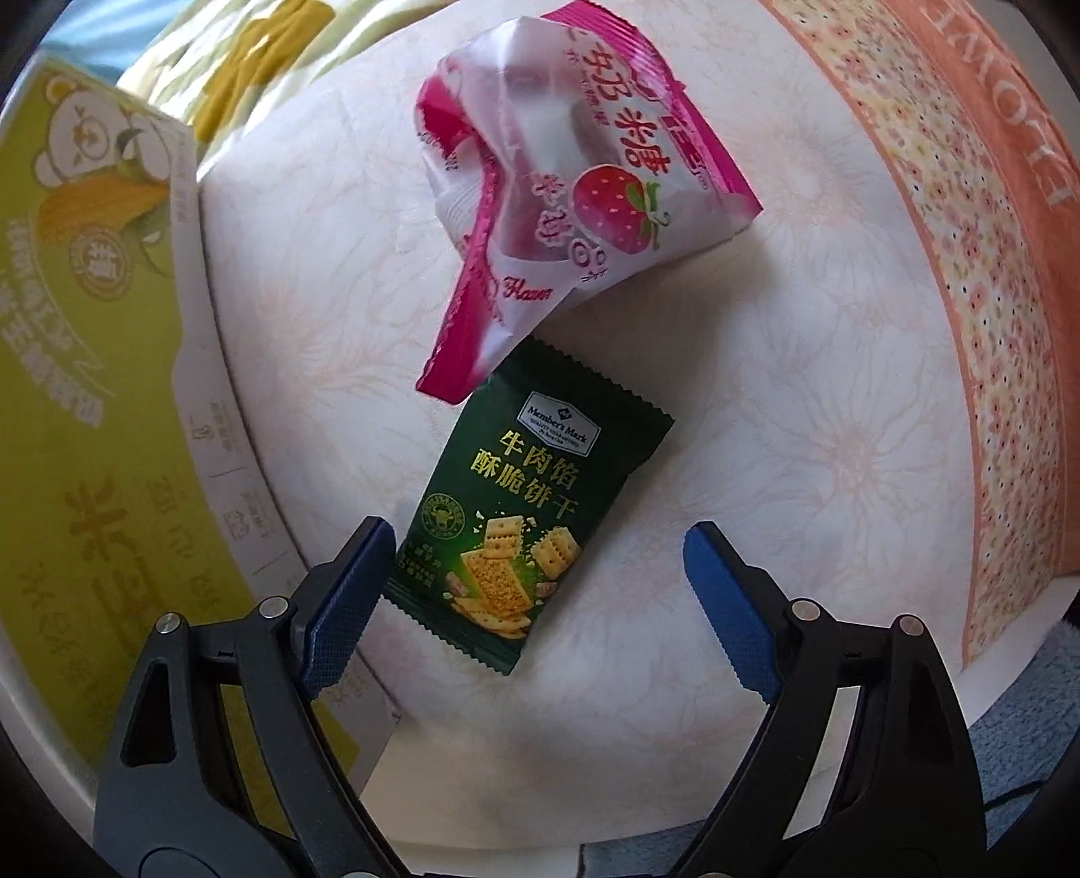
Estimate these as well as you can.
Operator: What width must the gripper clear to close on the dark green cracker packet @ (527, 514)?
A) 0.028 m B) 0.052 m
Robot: B
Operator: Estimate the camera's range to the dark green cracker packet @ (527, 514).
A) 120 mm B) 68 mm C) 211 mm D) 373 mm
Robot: A
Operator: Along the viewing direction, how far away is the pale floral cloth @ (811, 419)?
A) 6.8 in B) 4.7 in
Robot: B
